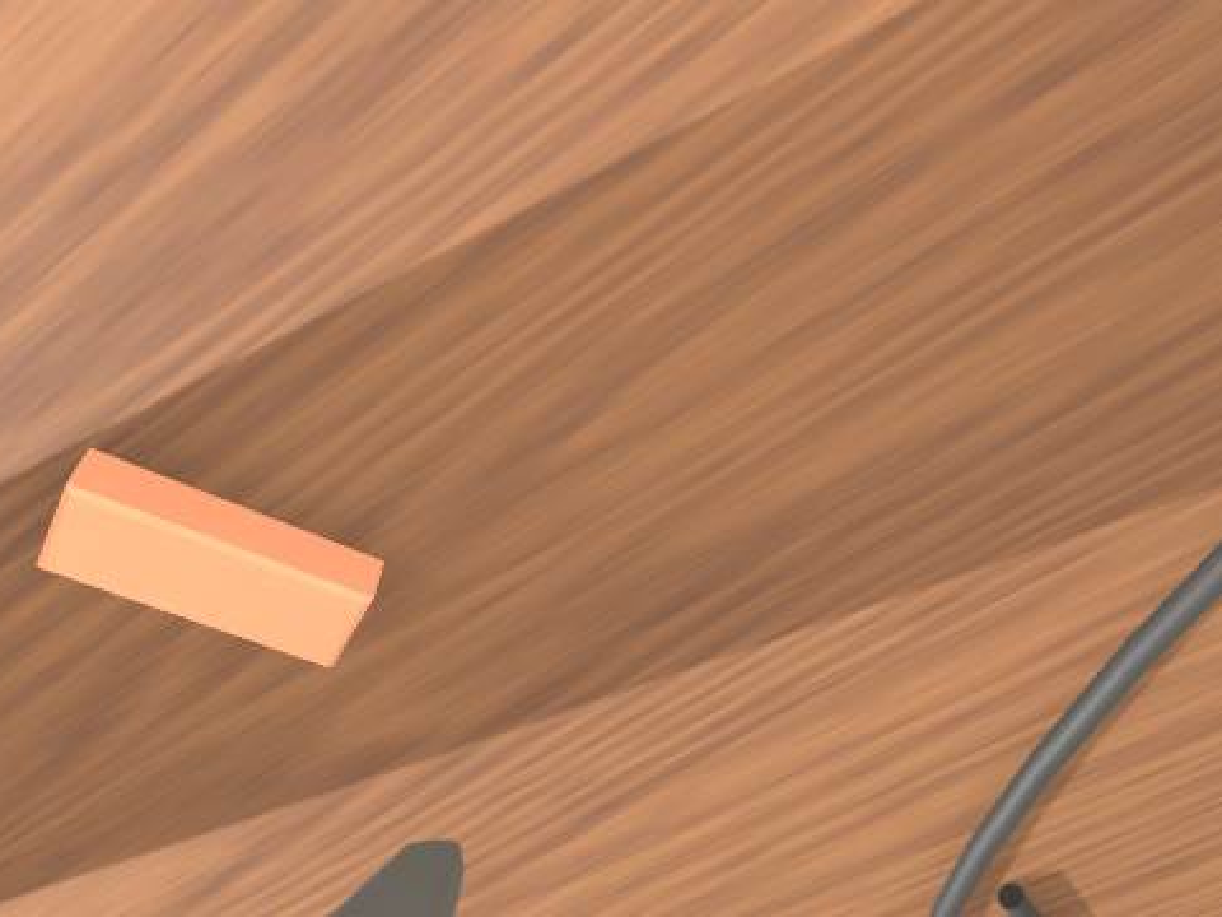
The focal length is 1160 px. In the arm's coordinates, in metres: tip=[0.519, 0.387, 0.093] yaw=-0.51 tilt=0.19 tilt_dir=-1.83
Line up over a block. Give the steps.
Block: pixel (207, 559)
Going straight down, the gripper lands at: (789, 241)
Gap right in the picture ≈ -0.088 m
Gap up in the picture ≈ -0.045 m
Picture right, in the arm's axes = (cos(yaw), sin(yaw)) = (cos(-0.51), sin(-0.51)) = (0.873, -0.488)
Picture up, in the arm's axes = (-sin(yaw), cos(yaw)) = (0.488, 0.873)
Move = gap right * picture right + gap up * picture up = -0.088 * (0.873, -0.488) + (-0.045) * (0.488, 0.873) = (-0.099, 0.004) m
Goal = tip + move = (0.519, 0.387) + (-0.099, 0.004) = (0.420, 0.391) m
Distance to move = sqrt((-0.099)^2 + 0.004^2) = 0.099 m
Lined up before moving (within 0.02 m)? 0.099 >= 0.02, so no
